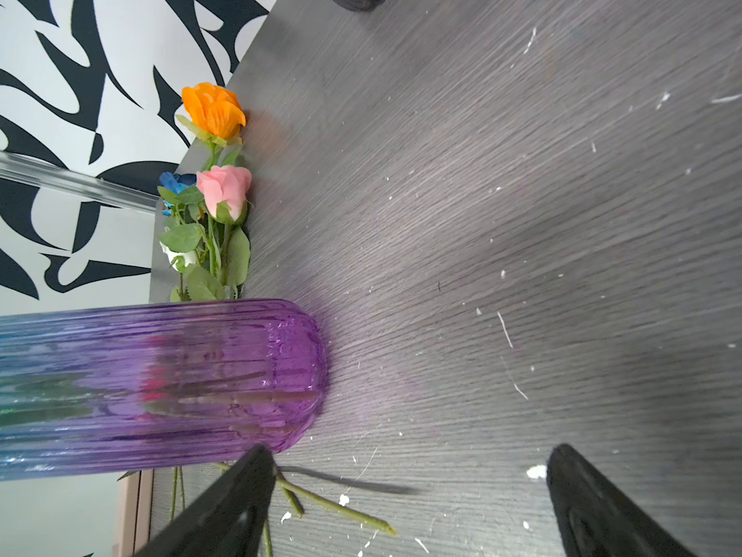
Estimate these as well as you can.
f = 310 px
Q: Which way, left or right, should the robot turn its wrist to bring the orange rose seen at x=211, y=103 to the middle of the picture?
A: Left.
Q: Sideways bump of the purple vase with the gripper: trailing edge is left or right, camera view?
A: Right.
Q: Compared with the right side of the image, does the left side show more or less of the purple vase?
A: More.
